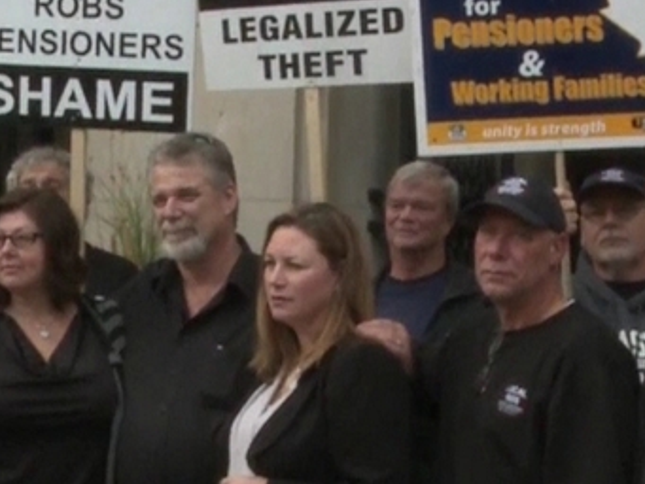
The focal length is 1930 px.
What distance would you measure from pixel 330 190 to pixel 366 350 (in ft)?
14.7

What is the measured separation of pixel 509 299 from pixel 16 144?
24.2ft

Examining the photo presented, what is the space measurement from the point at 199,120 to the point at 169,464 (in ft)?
13.3

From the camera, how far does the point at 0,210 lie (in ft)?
17.7

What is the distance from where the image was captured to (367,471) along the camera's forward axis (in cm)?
463

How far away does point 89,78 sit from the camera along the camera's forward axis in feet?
23.3

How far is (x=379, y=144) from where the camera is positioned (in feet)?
31.3

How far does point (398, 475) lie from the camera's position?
15.3 feet

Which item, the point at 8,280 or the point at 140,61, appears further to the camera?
the point at 140,61

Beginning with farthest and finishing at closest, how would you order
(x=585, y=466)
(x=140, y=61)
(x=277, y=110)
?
(x=277, y=110), (x=140, y=61), (x=585, y=466)

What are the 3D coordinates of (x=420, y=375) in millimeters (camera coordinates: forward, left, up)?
(4933, -251, -340)

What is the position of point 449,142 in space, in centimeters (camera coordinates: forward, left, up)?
(606, -40, 31)

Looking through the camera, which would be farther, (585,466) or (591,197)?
(591,197)

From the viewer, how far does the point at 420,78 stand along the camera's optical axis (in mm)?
6049

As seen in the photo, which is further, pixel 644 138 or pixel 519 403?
pixel 644 138

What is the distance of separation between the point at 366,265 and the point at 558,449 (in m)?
0.80

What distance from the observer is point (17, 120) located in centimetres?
717

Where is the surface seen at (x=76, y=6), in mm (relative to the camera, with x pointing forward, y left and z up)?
(7125, 897, 862)

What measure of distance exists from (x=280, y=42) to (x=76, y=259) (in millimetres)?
1580

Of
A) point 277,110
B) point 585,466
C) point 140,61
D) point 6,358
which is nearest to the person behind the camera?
point 585,466

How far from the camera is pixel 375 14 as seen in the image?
658cm

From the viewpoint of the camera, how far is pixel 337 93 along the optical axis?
30.0ft

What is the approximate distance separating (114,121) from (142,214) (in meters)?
1.49
